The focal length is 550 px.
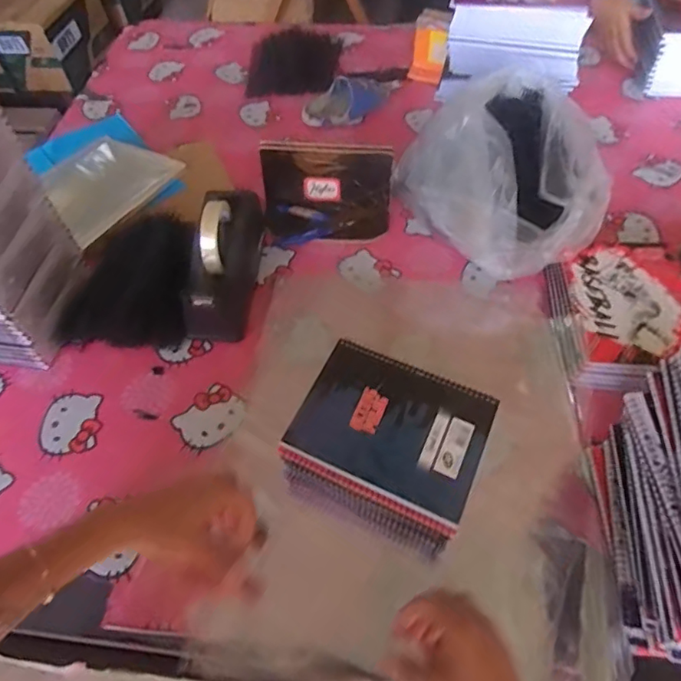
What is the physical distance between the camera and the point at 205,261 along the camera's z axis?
27.76 inches

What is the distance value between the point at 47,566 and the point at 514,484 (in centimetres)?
46.9

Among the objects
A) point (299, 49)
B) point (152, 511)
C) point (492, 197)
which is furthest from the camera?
point (299, 49)

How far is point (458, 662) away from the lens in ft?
1.507

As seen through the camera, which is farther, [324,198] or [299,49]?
[299,49]

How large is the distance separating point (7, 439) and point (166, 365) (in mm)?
205

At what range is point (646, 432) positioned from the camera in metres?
0.518

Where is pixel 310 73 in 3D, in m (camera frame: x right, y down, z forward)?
(-0.063, -0.553, 1.084)

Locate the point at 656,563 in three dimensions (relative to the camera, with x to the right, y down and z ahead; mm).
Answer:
(281, 196, 507)

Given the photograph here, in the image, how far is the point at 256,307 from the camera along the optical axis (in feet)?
2.544

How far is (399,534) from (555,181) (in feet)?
1.580

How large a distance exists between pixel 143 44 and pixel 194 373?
3.013ft

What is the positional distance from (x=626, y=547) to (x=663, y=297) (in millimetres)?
323

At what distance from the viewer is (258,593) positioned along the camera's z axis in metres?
0.605

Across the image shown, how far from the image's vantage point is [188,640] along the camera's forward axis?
0.554m

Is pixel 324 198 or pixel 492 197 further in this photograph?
pixel 324 198

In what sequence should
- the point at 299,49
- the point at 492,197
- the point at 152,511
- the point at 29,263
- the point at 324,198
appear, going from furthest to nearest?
the point at 299,49 > the point at 324,198 > the point at 492,197 > the point at 29,263 > the point at 152,511

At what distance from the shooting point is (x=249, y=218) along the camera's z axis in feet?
2.441

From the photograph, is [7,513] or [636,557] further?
[7,513]

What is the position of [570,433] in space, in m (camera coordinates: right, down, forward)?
(0.263, 0.104, 0.637)

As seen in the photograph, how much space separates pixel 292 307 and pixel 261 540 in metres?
0.308

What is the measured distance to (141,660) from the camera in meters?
0.563

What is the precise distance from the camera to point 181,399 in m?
0.697
